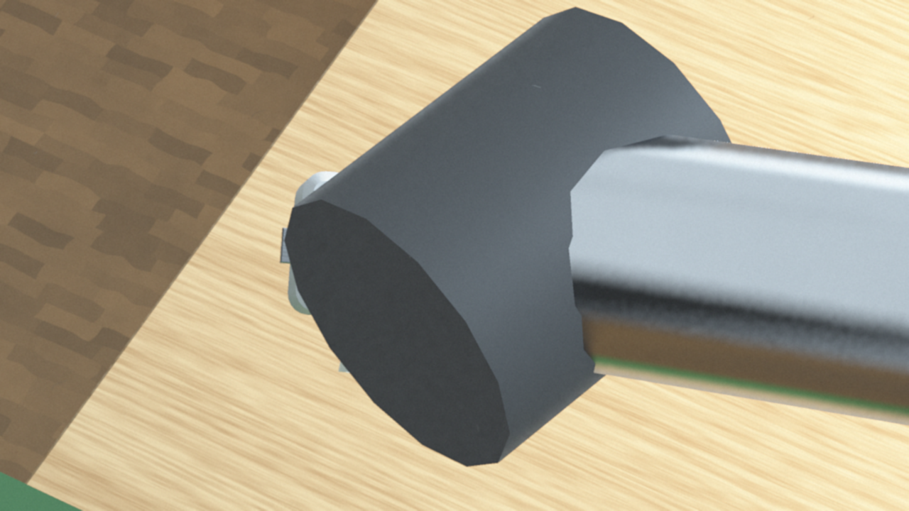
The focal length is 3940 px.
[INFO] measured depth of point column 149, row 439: 1.95 m
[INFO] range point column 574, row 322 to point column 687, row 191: 0.06 m
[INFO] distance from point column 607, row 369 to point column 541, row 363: 0.03 m
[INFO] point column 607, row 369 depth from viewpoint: 1.26 m
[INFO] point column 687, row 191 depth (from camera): 1.23 m
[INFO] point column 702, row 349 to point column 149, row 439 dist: 0.76 m
